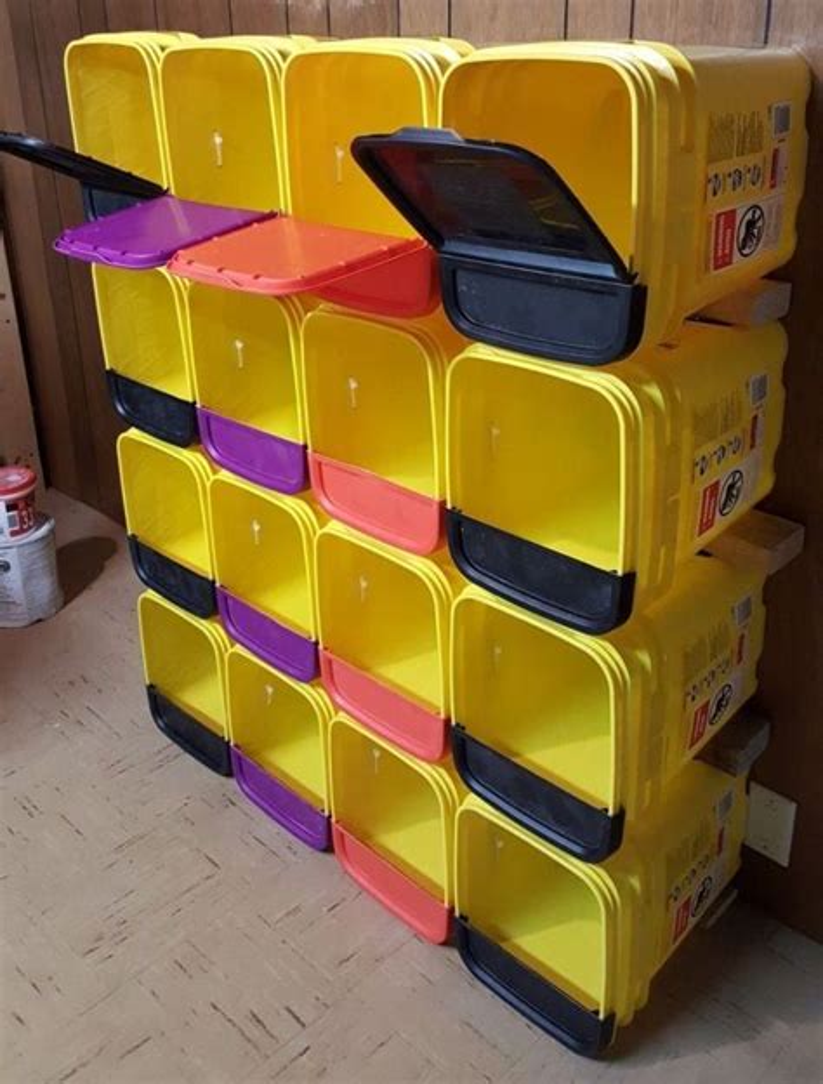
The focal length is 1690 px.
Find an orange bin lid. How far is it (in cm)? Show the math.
Pixel: (318, 264)
Edges: (176, 254), (436, 278)
Size in pixels = √((436 − 176)² + (278 − 254)²) = 261 px
Real size ≈ 25.0 cm
Depth = focal length × real size / size in pixels = 1690 × 25.0 / 261 = 161.9 cm
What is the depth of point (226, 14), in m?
2.100
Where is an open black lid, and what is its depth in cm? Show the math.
Pixel: (509, 244)
Edges: (363, 136), (627, 351)
Size in pixels = √((627 − 363)² + (351 − 136)²) = 340 px
Real size ≈ 29.1 cm
Depth = focal length × real size / size in pixels = 1690 × 29.1 / 340 = 144.6 cm
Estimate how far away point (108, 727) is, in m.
2.343
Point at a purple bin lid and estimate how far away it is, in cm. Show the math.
Pixel: (151, 231)
Edges: (56, 249), (275, 212)
Size in pixels = √((275 − 56)² + (249 − 212)²) = 222 px
Real size ≈ 23.6 cm
Depth = focal length × real size / size in pixels = 1690 × 23.6 / 222 = 179.7 cm
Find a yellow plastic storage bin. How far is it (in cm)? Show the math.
Pixel: (601, 188)
Edges: (414, 223), (803, 146)
Size in pixels = √((803 − 414)² + (223 − 146)²) = 397 px
Real size ≈ 34.3 cm
Depth = focal length × real size / size in pixels = 1690 × 34.3 / 397 = 146.0 cm
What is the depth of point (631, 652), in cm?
157.2
